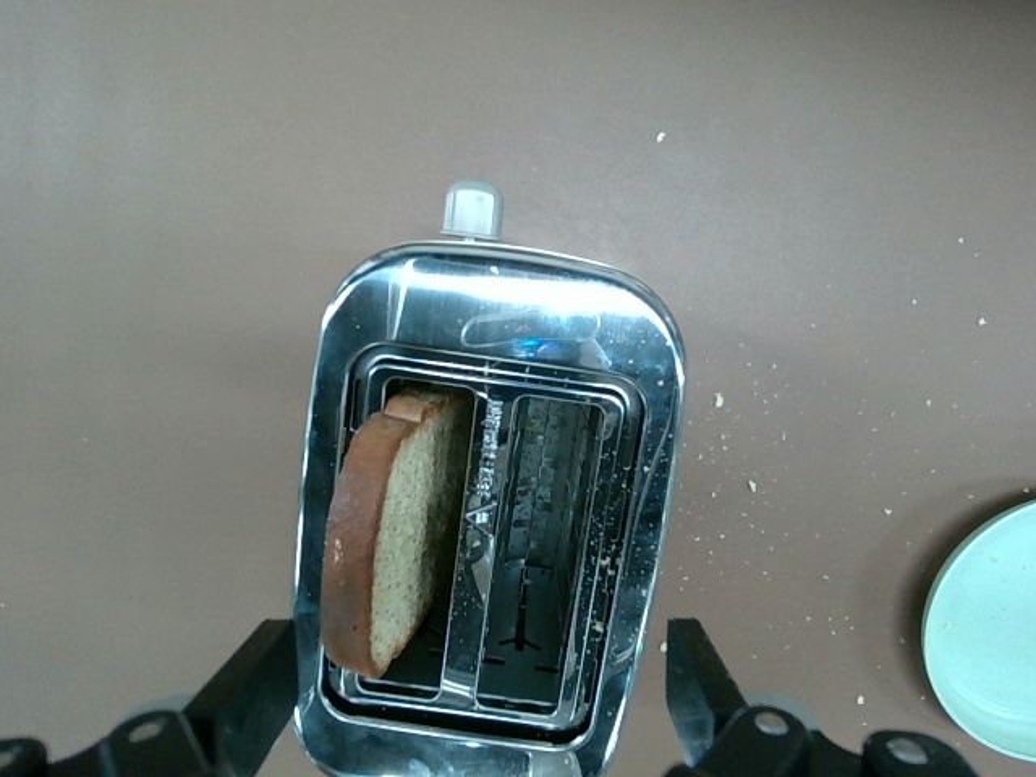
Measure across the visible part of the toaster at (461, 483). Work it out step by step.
Real size ≈ 14.9 cm
Opposite edges: (302, 467), (668, 505)
Size in the image = √((668 − 302)² + (505 − 467)²) = 368 px
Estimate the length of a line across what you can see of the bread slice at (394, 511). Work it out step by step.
Real size ≈ 10.9 cm
Opposite edges: (365, 676), (417, 389)
Size in the image = √((417 − 365)² + (676 − 389)²) = 292 px
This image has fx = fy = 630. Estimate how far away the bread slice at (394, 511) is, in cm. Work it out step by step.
Depth = focal length × real size / size in the image = 630 × 10.9 / 292 = 23.5 cm
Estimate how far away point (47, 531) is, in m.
0.456
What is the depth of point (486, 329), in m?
0.241
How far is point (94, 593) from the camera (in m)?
0.463
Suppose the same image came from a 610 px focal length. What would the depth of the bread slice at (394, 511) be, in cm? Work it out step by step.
Depth = focal length × real size / size in the image = 610 × 10.9 / 292 = 22.8 cm
